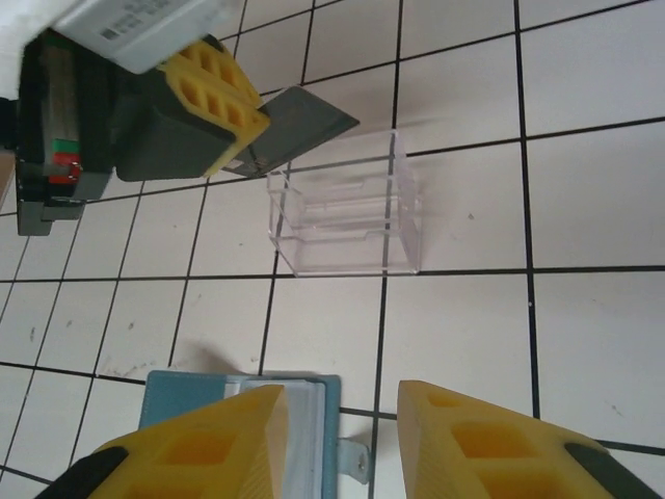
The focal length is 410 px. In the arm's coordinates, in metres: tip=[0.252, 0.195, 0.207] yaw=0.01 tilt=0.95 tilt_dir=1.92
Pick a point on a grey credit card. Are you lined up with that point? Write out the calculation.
Grey credit card: at (306, 122)
Where the gripper would land if it went straight down: (472, 420)
Error right in the image ≈ -0.047 m
Error up in the image ≈ 0.150 m
Image right, in the arm's axes = (cos(yaw), sin(yaw)) = (cos(0.01), sin(0.01)) = (1.000, 0.010)
Image up, in the arm's axes = (-sin(yaw), cos(yaw)) = (-0.010, 1.000)
Move = error right · image right + error up · image up = -0.047 · (1.000, 0.010) + 0.150 · (-0.010, 1.000) = (-0.049, 0.150) m
Goal = tip + move = (0.252, 0.195) + (-0.049, 0.150) = (0.203, 0.345) m
Length of the move = √((-0.049)² + 0.150²) = 0.158 m
Lined up (within 0.02 m)? 0.158 ≥ 0.02, so no
